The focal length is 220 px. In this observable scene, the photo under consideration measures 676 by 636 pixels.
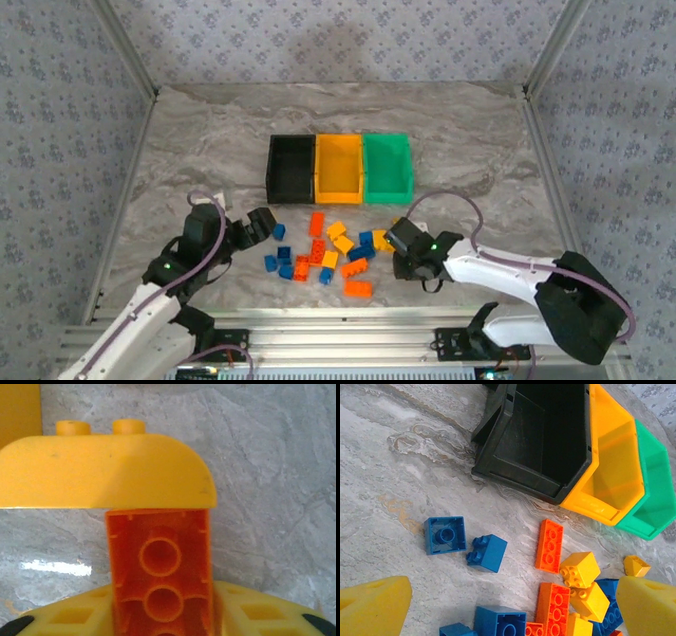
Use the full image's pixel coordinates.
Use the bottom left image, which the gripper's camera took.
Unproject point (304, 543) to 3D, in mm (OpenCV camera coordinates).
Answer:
(55, 14, 90)

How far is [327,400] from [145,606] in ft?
0.323

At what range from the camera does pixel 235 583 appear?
0.305 feet

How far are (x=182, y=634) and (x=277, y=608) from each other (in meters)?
0.031

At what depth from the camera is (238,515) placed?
0.292 ft

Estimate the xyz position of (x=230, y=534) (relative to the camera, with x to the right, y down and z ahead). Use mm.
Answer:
(25, 10, 90)

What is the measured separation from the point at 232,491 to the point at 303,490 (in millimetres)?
28

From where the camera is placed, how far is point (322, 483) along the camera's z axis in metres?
0.087

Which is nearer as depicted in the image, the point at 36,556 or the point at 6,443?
the point at 6,443

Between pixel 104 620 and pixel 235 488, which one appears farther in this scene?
pixel 235 488

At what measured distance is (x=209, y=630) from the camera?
0.246ft

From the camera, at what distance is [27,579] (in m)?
0.094

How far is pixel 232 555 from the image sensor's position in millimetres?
91

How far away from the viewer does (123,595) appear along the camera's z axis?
0.073 m

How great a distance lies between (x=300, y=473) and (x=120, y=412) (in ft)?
0.243

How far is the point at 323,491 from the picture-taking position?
0.087 m
